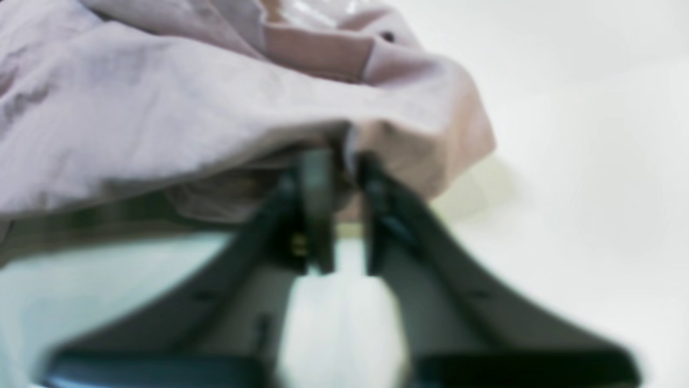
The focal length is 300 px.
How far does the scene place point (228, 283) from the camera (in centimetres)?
6.1

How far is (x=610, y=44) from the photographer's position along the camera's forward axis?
0.152 m

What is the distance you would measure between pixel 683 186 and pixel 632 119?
3.9 cm

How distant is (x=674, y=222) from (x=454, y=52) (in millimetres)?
136

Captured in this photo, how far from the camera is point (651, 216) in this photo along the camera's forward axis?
0.140 m

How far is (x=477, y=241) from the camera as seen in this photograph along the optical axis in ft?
0.496

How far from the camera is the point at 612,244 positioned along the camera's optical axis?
5.58 inches

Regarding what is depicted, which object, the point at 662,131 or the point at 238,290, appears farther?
the point at 662,131

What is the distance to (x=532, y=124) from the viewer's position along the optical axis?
6.06 inches

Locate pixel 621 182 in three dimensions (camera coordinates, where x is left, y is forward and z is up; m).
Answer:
(-0.136, 0.144, 0.006)

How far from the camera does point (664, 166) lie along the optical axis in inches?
5.56

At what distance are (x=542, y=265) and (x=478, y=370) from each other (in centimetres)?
13.5

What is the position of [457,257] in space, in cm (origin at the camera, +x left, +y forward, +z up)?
(-2.6, 6.8, -1.4)

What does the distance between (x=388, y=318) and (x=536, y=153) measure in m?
0.115

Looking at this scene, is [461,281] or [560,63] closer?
[461,281]

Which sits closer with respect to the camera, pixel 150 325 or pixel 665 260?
pixel 150 325

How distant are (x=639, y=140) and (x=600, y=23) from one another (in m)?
0.065

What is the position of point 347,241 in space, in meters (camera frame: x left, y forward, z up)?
(-0.001, 0.161, -0.026)

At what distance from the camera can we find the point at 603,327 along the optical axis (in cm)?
13.8

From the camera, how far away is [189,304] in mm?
55

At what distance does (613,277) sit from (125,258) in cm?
25.7
